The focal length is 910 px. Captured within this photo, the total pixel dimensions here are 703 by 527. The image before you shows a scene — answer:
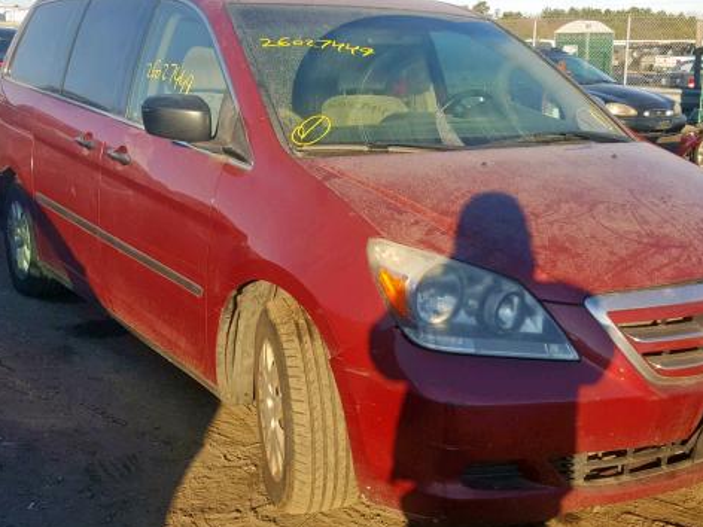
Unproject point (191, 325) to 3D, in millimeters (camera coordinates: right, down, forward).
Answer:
(-617, 239, 3569)

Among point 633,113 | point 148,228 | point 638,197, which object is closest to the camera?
point 638,197

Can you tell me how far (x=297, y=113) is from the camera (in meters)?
3.41

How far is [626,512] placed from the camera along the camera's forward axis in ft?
10.4

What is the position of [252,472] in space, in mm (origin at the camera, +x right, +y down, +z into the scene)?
(-376, 797, 3511)

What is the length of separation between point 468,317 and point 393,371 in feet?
0.85

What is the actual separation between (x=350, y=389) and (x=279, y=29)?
1697mm

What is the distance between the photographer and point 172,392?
4.31m

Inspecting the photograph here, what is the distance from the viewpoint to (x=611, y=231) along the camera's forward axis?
282 cm

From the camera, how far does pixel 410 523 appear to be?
3147mm

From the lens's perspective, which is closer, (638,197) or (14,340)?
(638,197)

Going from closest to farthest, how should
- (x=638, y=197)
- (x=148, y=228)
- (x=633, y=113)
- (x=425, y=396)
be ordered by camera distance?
(x=425, y=396), (x=638, y=197), (x=148, y=228), (x=633, y=113)

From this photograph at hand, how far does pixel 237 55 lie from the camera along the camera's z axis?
11.6 ft

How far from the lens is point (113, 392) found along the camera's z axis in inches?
170

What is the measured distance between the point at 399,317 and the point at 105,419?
6.39ft

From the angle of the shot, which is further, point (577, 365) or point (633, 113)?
point (633, 113)

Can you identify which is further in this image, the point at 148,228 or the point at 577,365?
the point at 148,228

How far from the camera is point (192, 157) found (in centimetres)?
354

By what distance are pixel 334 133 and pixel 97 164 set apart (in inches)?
54.9

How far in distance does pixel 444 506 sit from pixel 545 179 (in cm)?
122

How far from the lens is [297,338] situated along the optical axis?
9.59ft

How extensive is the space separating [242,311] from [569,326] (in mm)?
1260

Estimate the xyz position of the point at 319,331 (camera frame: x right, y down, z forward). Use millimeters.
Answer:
(-97, 206, 2787)
